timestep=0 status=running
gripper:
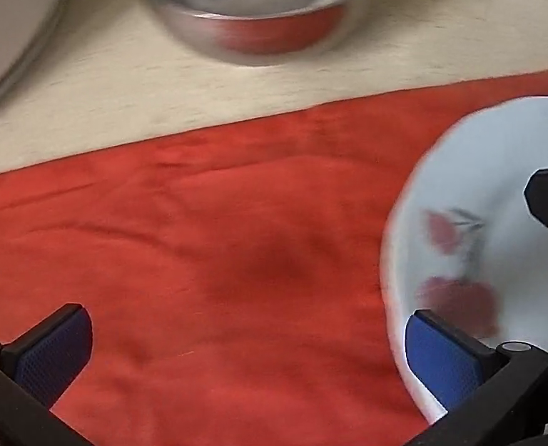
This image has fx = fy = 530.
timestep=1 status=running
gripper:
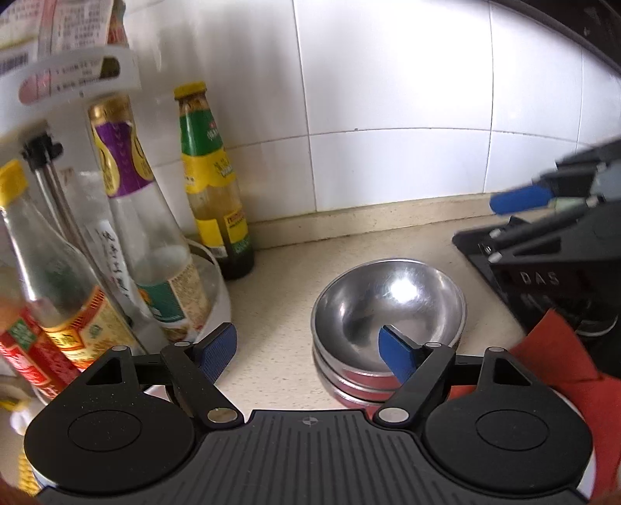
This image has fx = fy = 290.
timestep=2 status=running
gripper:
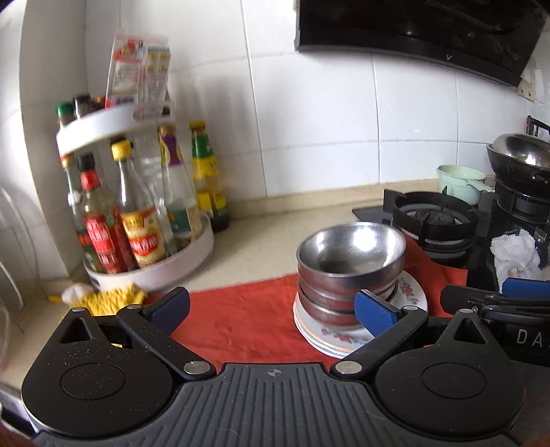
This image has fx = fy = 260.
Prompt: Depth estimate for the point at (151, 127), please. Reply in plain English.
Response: Around 36.2 cm.

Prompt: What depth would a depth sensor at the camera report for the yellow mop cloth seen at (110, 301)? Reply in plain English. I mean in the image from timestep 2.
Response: About 35.9 cm.

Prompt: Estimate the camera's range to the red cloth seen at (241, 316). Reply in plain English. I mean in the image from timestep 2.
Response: It's 35.2 cm away.

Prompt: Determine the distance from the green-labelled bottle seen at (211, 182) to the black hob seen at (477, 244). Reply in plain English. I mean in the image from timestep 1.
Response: I'd say 40.2 cm.

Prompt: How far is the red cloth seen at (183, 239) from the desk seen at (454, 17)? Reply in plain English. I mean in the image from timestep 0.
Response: My estimate is 20.7 cm.

